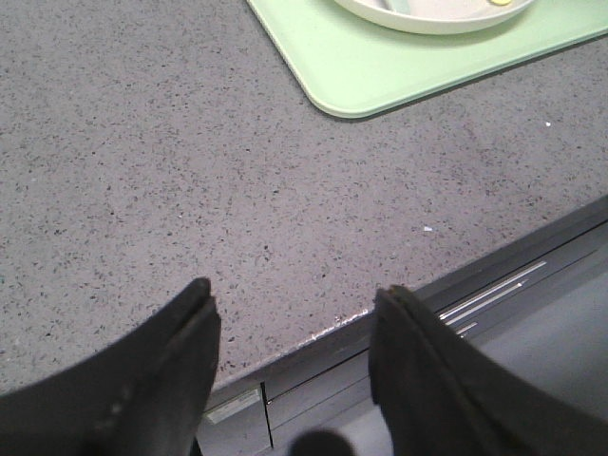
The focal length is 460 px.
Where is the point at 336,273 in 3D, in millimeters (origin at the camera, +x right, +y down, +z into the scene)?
(19, 40, 281)

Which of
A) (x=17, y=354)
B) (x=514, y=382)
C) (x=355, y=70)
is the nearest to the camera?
(x=514, y=382)

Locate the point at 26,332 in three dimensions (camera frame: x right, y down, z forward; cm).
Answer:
(-15.2, 6.8, 25.6)

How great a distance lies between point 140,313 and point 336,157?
6.38 inches

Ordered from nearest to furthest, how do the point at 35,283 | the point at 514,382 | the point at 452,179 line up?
the point at 514,382, the point at 35,283, the point at 452,179

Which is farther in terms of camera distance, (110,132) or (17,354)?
(110,132)

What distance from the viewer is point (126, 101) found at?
34.8 centimetres

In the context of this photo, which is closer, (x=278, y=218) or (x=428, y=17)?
(x=278, y=218)

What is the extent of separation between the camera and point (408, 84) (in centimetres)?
36.3

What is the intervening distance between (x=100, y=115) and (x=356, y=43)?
20.9cm

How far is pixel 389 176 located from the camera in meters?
0.320

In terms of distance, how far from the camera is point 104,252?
28.3 centimetres

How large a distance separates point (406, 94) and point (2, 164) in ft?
0.942

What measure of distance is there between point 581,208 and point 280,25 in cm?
27.0

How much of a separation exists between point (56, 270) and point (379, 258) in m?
0.192

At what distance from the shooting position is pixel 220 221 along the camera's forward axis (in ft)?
0.974

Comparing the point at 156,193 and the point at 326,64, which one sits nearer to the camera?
the point at 156,193

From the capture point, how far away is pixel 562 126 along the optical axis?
0.349 metres

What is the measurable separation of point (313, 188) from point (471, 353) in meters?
0.233

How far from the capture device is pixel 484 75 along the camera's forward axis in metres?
0.377

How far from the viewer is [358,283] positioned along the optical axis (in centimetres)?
27.7

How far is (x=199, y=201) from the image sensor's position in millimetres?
304

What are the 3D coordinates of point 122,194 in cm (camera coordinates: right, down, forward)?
(-11.9, -0.8, 30.5)
